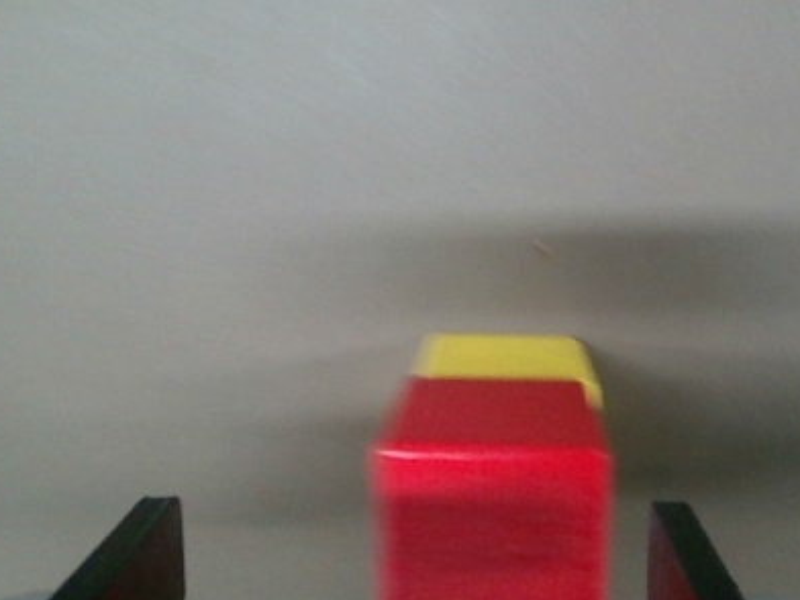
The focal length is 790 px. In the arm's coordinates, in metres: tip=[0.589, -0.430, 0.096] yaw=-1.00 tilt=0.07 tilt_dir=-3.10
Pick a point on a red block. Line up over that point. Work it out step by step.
Red block: at (494, 535)
Where the gripper would land: (423, 490)
Offset right in the picture ≈ 0.015 m
Offset up in the picture ≈ -0.011 m
Picture right, in the arm's axes = (cos(yaw), sin(yaw)) = (cos(-1.00), sin(-1.00)) = (0.540, -0.841)
Picture up, in the arm's axes = (-sin(yaw), cos(yaw)) = (0.841, 0.540)
Move = offset right × picture right + offset up × picture up = 0.015 × (0.540, -0.841) + (-0.011) × (0.841, 0.540) = (-0.001, -0.019) m
Target = tip + move = (0.589, -0.430) + (-0.001, -0.019) = (0.588, -0.449) m
Distance to move = √((-0.001)² + (-0.019)²) = 0.019 m
Lined up to begin with (within 0.02 m)? 0.019 < 0.02, so yes
